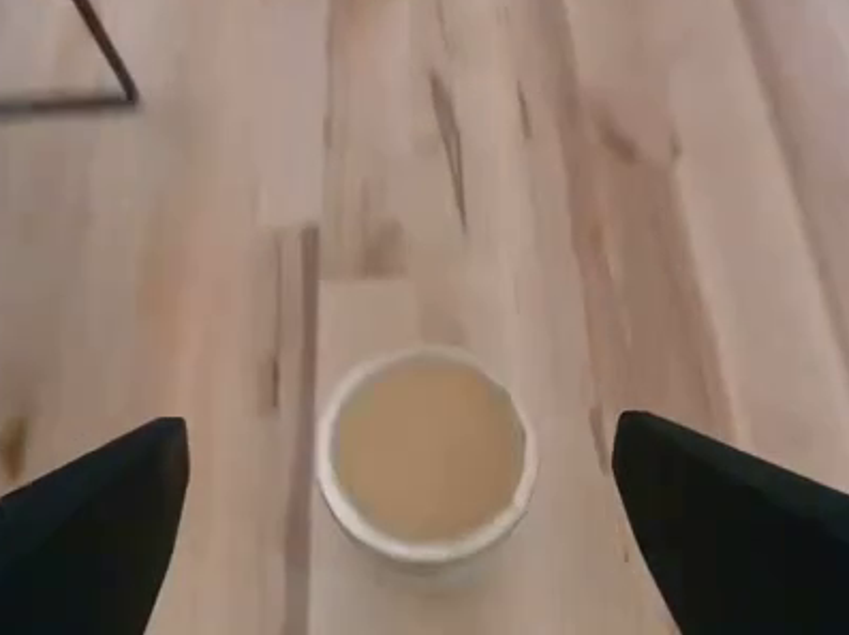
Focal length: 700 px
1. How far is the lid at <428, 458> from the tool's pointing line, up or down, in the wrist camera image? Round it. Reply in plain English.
In the eye-in-hand camera, the up/down gap between the gripper's aim and the lid at <428, 458> is 4 centimetres down.
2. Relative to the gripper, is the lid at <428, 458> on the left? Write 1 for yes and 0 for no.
0
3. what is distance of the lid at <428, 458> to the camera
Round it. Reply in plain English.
Seen from the camera, the lid at <428, 458> lies at a depth of 18 centimetres.
